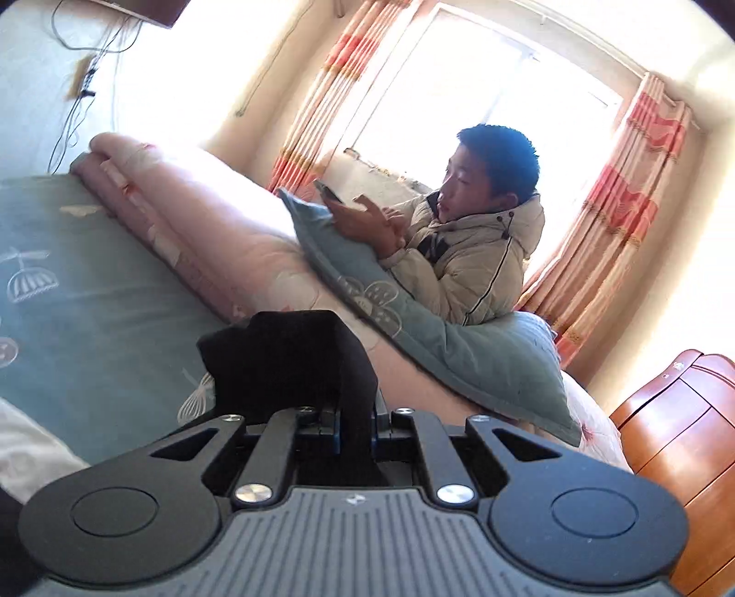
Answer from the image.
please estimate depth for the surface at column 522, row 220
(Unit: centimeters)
About 62.8cm
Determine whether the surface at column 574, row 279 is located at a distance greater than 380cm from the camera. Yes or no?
No
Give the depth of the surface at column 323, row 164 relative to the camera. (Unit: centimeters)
About 208.2cm
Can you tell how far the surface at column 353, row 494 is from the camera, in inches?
About 2.2in
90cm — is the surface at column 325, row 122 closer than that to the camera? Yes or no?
No
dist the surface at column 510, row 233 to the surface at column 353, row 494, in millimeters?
About 683mm
